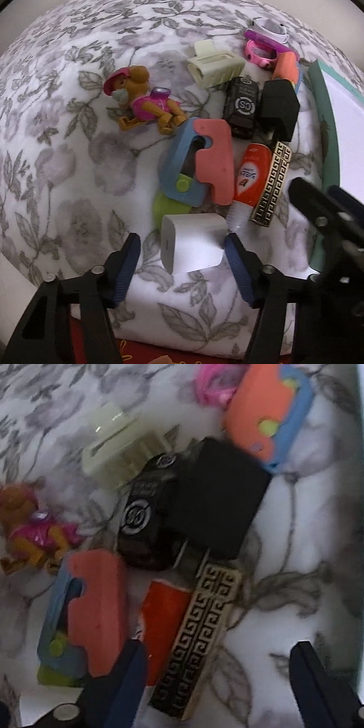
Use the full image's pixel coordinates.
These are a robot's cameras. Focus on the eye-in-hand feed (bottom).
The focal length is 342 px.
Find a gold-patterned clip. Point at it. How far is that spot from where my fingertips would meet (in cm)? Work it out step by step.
Where the fingertips would meet: pixel (218, 651), depth: about 12.9 cm
Gold-patterned clip: pixel (198, 644), depth: about 16.0 cm
Forward = object depth - fingertip depth = 16.0 - 12.9 = 3.1 cm
Right of the fingertips: about -0.9 cm
Down from the fingertips: about 0.5 cm
Total distance = sqrt(forward^2 + right^2 + down^2) = sqrt(3.1^2 + (-0.9)^2 + 0.5^2) = 3.3 cm
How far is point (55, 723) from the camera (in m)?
0.071
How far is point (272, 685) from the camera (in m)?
0.160
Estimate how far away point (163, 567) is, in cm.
18.4
